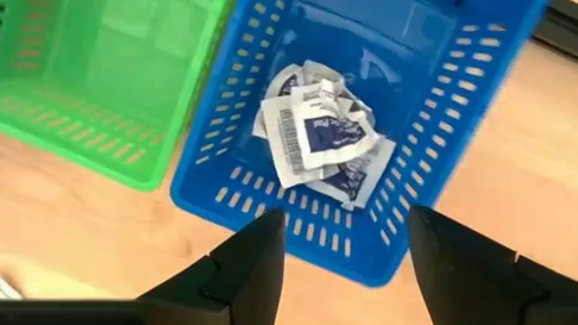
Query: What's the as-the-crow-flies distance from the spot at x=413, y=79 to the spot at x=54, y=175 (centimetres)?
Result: Roughly 22.4 centimetres in a straight line.
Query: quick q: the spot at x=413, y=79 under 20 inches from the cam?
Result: Yes.
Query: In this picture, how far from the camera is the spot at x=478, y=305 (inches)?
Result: Maybe 2.7 inches.
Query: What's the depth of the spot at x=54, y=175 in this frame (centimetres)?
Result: 24.6 centimetres or so.
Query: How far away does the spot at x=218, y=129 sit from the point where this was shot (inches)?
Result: That's 7.5 inches.
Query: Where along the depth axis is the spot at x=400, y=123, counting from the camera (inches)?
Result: It's about 8.4 inches away.
